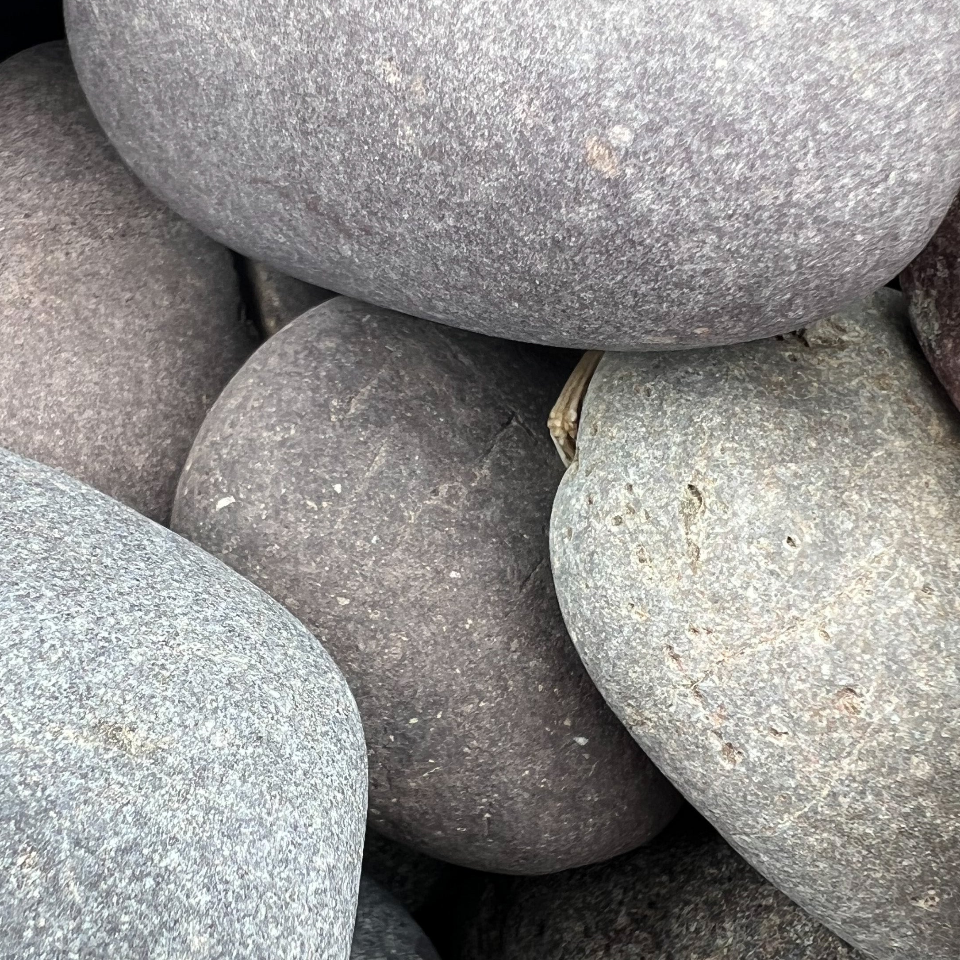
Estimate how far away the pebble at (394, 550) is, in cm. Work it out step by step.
Edge pixels: (336, 296), (499, 872)
True size ~ 6.3 cm
Size in the image = sqrt((499 - 336)**2 + (872 - 296)**2) = 599 px
Focal length ~ 1240 px
Depth = focal length * true size / size in the image = 1240 * 6.3 / 599 = 13.0 cm
